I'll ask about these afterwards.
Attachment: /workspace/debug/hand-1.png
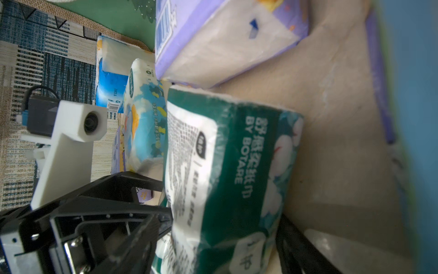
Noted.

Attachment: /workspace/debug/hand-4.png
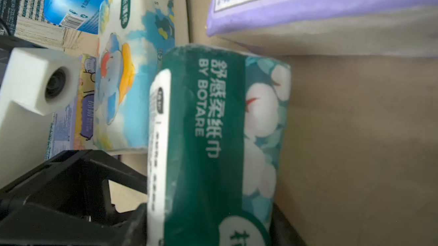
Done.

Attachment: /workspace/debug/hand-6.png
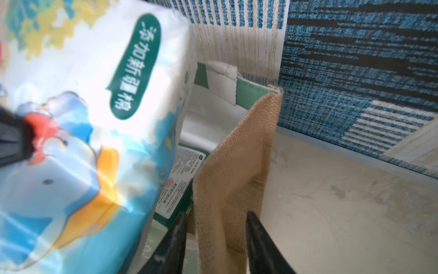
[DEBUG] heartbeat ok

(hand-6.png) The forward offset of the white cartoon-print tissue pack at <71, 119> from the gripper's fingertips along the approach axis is 1.0 cm.
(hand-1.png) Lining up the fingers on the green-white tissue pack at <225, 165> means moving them 0.3 cm right and 5.3 cm up.
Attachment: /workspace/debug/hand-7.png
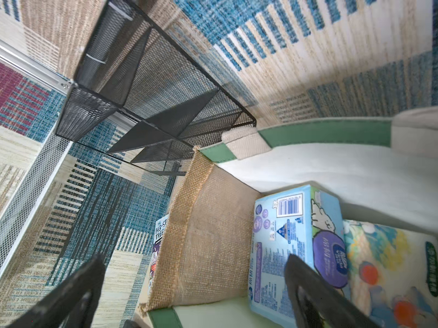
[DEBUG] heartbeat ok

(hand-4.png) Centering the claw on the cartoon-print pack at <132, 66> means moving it 5.5 cm left and 3.1 cm up.
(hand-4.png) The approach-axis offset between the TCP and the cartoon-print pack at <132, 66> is 8.9 cm.
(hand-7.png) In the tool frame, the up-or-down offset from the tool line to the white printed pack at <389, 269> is 7.6 cm down.
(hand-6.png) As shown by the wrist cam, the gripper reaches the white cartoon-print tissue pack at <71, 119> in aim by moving up.
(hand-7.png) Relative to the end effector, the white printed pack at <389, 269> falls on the right.
